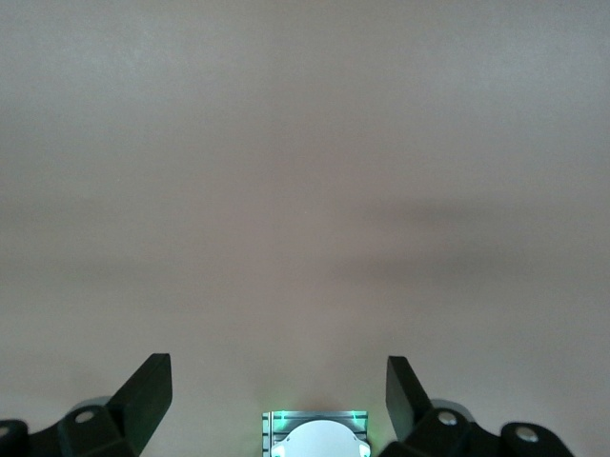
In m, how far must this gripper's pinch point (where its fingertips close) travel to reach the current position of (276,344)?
0.477

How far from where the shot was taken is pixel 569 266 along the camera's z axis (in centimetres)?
59.9

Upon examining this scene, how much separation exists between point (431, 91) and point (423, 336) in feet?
1.289

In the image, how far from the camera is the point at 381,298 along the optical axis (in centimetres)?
60.2

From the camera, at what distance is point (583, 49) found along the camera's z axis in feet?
1.654

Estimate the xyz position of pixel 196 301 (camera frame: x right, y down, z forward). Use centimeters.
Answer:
(-17.7, 11.5, 59.0)

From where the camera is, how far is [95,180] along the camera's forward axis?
0.528 m

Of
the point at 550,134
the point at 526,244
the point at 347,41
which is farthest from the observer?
the point at 526,244

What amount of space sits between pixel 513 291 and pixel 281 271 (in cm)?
38.5

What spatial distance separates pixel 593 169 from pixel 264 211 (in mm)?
502

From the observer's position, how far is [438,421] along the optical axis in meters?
0.103

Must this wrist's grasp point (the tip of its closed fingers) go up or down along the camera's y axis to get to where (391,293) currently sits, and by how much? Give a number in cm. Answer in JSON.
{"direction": "down", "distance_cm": 4.4}

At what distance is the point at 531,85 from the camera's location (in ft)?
1.690

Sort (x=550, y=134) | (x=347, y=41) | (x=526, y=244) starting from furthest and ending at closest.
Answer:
(x=526, y=244), (x=550, y=134), (x=347, y=41)

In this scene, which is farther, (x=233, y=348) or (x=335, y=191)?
(x=233, y=348)

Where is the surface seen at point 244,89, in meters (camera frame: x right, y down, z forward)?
(-0.086, -0.191, 0.502)

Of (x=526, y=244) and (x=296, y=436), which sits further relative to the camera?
(x=296, y=436)

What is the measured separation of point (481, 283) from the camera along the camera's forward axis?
0.602 meters

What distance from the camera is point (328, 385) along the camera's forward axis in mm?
648

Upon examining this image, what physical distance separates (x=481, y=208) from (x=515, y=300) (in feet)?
0.581

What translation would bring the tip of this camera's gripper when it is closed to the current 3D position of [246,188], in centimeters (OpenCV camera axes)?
(-7.9, -12.1, 37.7)

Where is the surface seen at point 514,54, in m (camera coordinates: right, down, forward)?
(0.284, -0.241, 0.502)

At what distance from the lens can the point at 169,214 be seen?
21.56 inches

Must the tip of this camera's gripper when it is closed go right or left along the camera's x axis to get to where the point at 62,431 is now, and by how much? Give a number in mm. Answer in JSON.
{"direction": "left", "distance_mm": 56}

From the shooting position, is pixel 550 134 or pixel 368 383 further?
pixel 368 383

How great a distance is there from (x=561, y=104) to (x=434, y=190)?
0.706 ft

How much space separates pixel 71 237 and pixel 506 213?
0.665m
